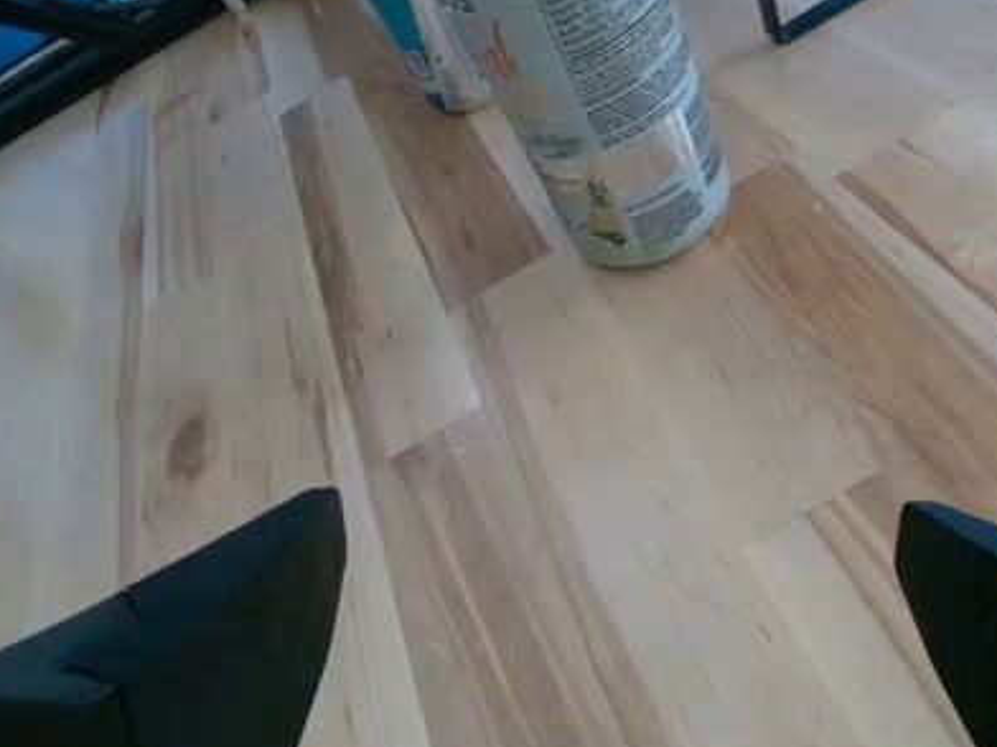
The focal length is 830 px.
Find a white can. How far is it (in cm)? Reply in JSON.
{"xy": [560, 3], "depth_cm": 20.1}
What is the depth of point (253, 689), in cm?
7.6
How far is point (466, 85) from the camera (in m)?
0.373
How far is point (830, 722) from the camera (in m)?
0.167
